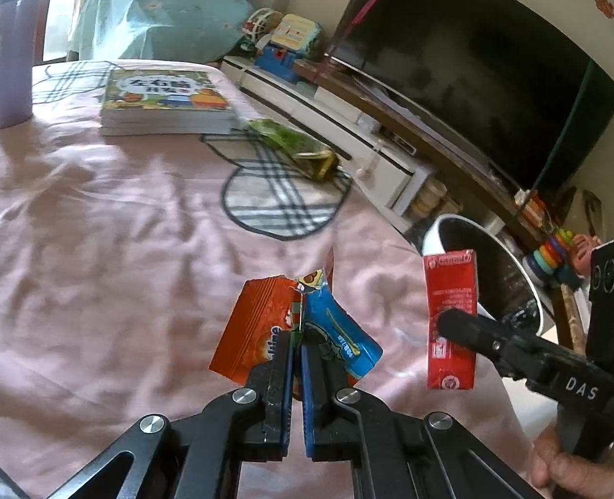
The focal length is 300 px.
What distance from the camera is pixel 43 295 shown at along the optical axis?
12.9cm

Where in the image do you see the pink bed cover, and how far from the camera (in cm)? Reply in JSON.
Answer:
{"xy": [89, 235], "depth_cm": 17.1}

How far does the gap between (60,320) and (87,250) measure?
0.181ft

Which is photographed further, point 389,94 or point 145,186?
point 389,94

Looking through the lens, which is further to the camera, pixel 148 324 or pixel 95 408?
pixel 148 324

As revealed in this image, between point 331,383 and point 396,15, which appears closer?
point 331,383

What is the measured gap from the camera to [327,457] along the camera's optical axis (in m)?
0.063

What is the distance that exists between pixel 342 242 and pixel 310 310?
0.529 ft

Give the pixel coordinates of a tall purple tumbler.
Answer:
(11, 55)

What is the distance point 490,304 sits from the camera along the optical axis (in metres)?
0.402

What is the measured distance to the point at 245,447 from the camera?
2.46 inches

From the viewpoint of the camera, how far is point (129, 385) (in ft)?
0.409

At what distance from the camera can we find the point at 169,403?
0.128 metres

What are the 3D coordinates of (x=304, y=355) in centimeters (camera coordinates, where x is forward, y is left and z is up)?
(9.9, 0.1, -3.6)

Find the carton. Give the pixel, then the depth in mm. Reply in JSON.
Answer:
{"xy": [453, 285], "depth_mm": 156}

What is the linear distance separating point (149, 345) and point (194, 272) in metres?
0.061

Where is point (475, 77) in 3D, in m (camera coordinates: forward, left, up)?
(0.931, -0.693, 0.702)

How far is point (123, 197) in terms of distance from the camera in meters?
0.207

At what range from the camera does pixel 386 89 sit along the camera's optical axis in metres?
1.213

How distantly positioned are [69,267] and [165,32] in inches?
57.87
